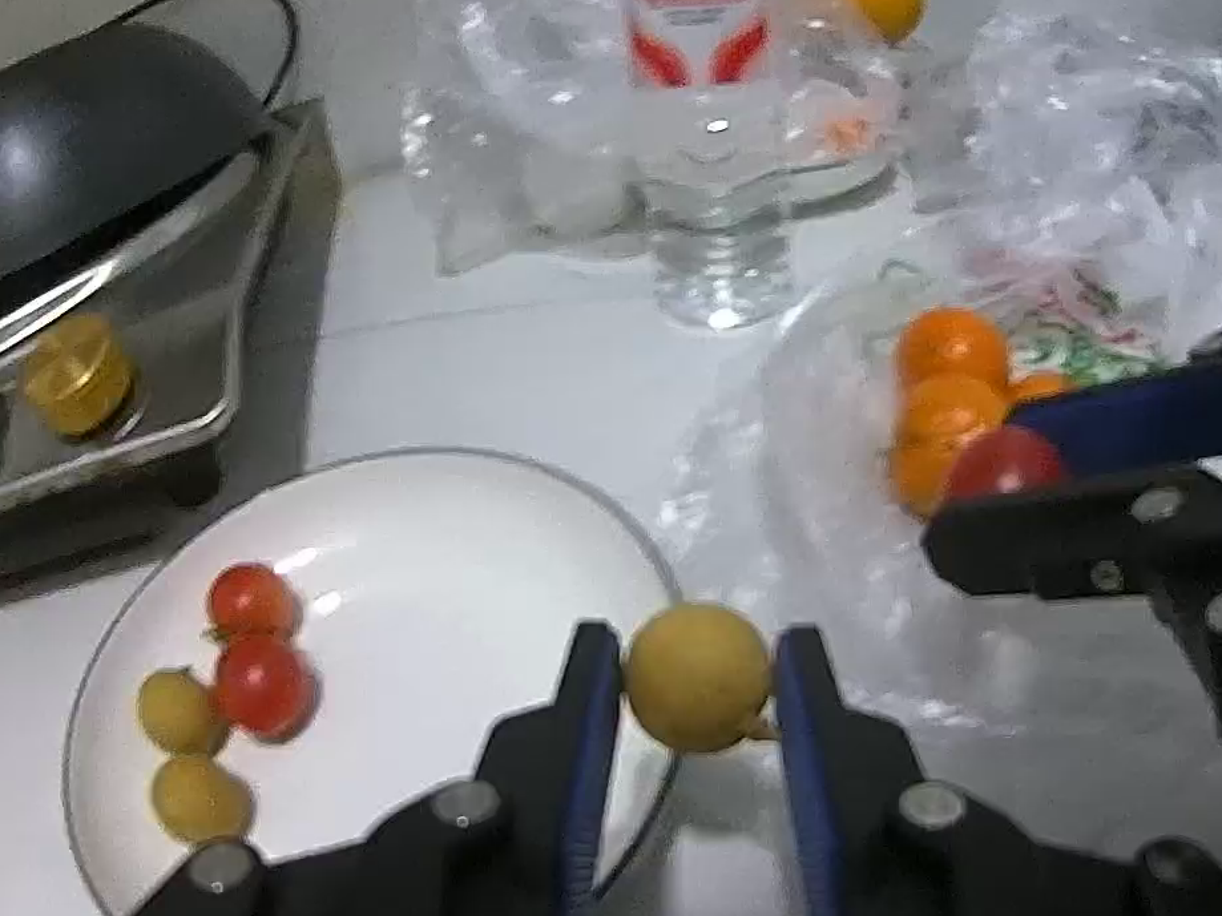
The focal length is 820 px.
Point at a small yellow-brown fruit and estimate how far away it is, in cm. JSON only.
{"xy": [704, 677], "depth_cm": 11.7}
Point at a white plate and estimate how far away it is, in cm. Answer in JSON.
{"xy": [455, 523], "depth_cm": 24.5}
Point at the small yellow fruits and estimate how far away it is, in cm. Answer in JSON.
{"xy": [178, 709], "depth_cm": 18.0}
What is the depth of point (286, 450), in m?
0.316
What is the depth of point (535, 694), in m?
0.207
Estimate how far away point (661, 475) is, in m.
0.287
